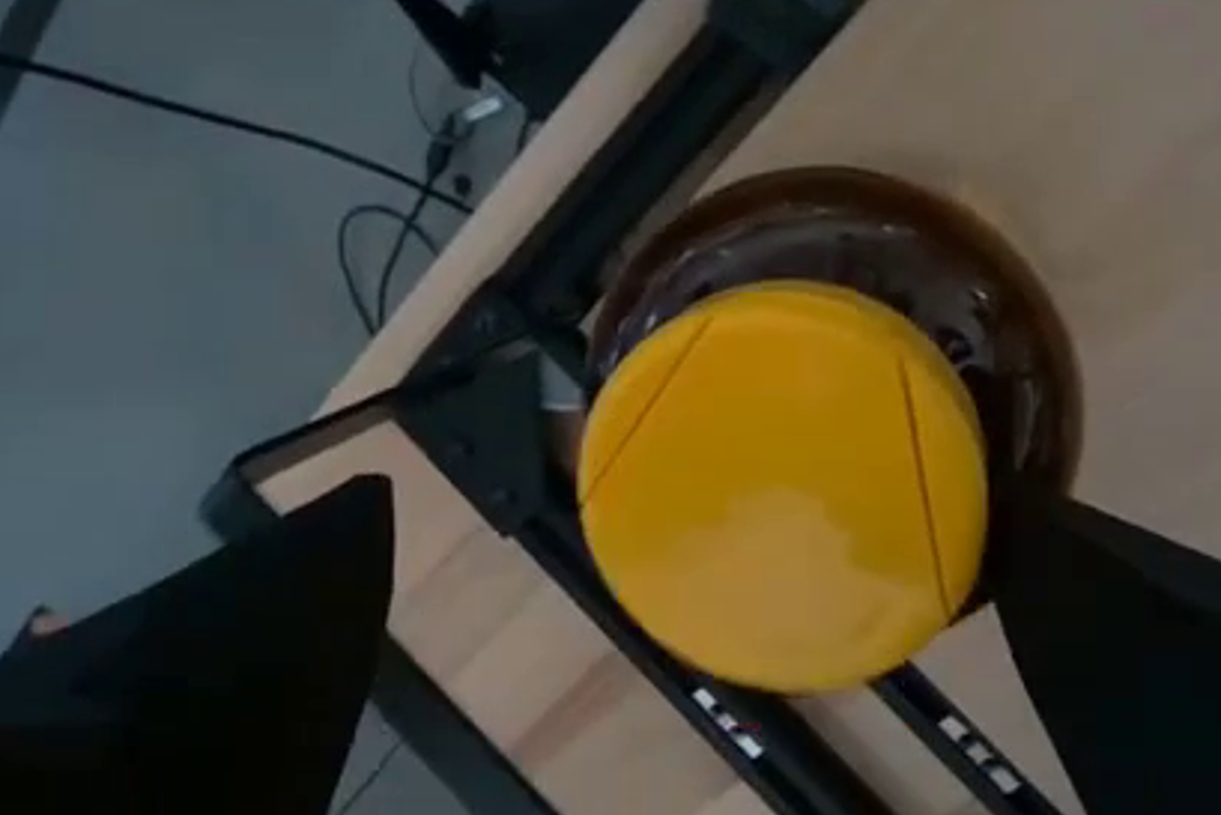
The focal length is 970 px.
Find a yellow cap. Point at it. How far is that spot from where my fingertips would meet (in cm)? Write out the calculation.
Where the fingertips would meet: at (714, 530), depth: about 11.0 cm
Yellow cap: at (780, 467), depth: about 10.4 cm
Forward = object depth - fingertip depth = 10.4 - 11.0 = -0.6 cm
Right of the fingertips: about 0.7 cm
Down from the fingertips: about -0.8 cm
Distance = sqrt(forward^2 + right^2 + down^2) = sqrt((-0.6)^2 + 0.7^2 + (-0.8)^2) = 1.2 cm
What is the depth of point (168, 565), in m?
1.631
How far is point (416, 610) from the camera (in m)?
0.355
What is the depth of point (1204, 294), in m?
0.205
